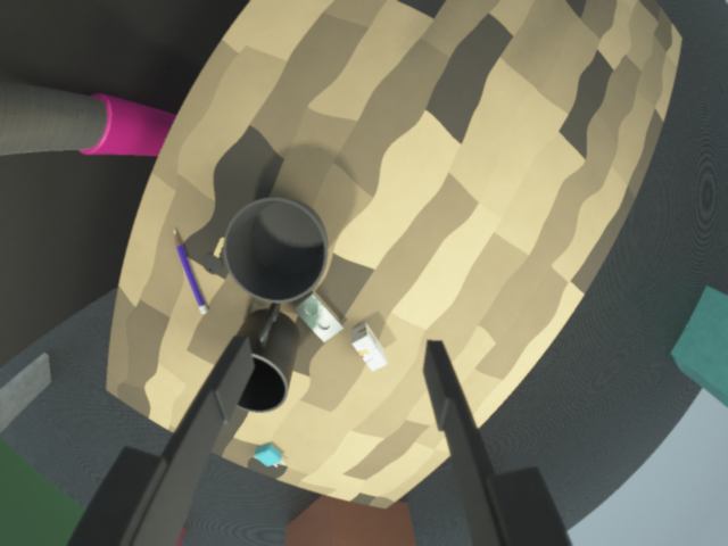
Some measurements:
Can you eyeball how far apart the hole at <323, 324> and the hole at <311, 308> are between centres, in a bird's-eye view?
3 cm
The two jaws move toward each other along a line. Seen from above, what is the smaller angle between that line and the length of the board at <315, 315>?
51 degrees
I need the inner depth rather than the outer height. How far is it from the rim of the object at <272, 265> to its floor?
7 cm
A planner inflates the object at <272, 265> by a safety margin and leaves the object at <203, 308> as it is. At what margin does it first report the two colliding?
9 cm
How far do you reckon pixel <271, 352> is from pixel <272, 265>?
11 cm
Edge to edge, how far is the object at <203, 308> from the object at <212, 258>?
2 cm
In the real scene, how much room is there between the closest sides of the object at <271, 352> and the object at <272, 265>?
1 cm
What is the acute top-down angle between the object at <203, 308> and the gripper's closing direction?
75 degrees
